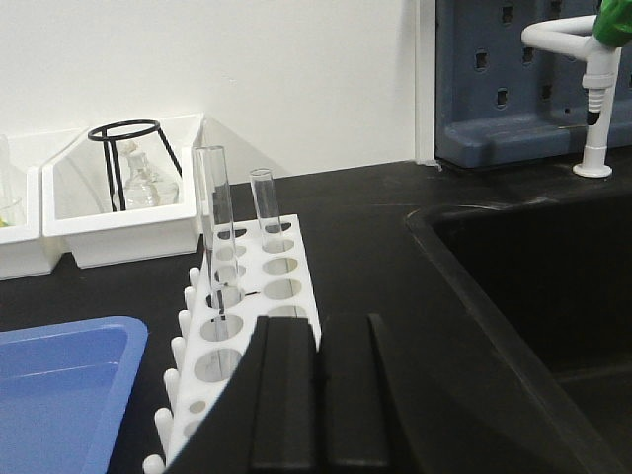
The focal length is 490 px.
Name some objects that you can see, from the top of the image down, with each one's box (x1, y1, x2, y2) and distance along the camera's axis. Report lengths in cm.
1. blue pegboard drying rack: [435, 0, 632, 168], 72.2 cm
2. white lab faucet: [521, 16, 621, 178], 45.2 cm
3. white plastic bin: [42, 114, 203, 268], 56.1 cm
4. white plastic bin: [0, 129, 82, 279], 52.2 cm
5. clear glass flask: [113, 140, 179, 210], 58.8 cm
6. clear glass test tube: [195, 146, 242, 322], 27.2 cm
7. clear glass test tube: [250, 168, 288, 253], 33.0 cm
8. black sink: [409, 196, 632, 471], 62.4 cm
9. white test tube rack: [143, 215, 321, 474], 29.3 cm
10. blue plastic tray: [0, 316, 147, 474], 36.9 cm

